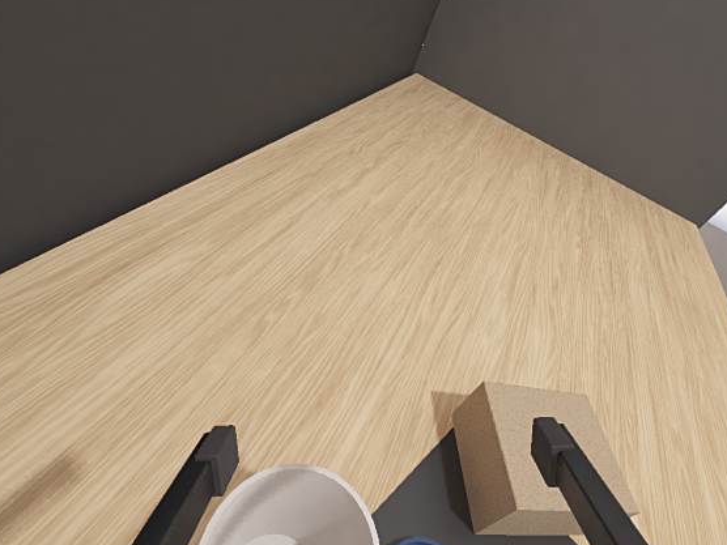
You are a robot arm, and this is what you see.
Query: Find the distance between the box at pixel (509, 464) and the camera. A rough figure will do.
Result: about 29 cm
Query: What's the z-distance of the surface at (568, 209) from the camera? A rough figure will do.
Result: about 78 cm
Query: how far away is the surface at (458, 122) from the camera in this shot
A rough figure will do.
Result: about 91 cm
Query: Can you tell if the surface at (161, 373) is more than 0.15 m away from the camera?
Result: yes
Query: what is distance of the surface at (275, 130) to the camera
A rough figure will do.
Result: about 63 cm
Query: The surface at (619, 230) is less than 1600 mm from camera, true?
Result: yes
